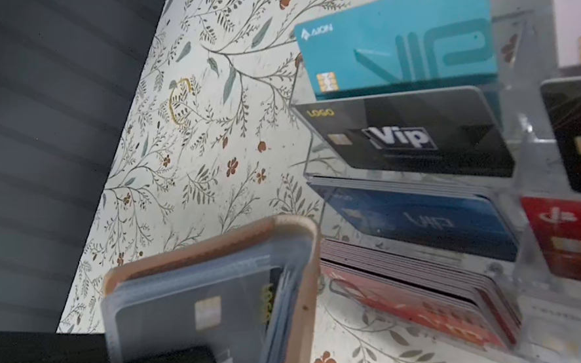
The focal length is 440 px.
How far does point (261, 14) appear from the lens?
453mm

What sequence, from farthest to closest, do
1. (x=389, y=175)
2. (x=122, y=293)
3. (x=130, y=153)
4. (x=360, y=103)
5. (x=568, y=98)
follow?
(x=130, y=153), (x=389, y=175), (x=360, y=103), (x=568, y=98), (x=122, y=293)

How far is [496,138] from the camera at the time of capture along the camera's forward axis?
17.1cm

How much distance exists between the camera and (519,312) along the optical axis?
0.556 ft

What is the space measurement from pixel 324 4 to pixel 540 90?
0.901ft

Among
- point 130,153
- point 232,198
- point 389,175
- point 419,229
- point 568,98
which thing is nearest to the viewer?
point 568,98

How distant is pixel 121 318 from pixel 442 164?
14.8cm

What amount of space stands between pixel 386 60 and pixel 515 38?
4.9 centimetres

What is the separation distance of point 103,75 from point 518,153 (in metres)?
0.614

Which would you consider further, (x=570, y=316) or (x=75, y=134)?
(x=75, y=134)

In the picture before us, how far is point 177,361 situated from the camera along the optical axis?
0.130 meters

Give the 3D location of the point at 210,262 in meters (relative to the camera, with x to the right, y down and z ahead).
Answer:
(-0.025, 0.023, 0.130)

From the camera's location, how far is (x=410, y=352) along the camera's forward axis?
0.783 ft

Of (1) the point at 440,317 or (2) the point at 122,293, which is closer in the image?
(2) the point at 122,293

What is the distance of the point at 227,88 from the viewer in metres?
0.456

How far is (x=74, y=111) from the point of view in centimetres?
62.6

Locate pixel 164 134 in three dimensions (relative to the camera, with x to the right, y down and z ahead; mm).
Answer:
(-154, -50, 527)

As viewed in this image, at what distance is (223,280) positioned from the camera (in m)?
0.132

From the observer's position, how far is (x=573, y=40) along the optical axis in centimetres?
14.3

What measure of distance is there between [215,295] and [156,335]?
0.021m

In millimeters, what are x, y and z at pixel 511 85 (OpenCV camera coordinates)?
(68, -27, 151)
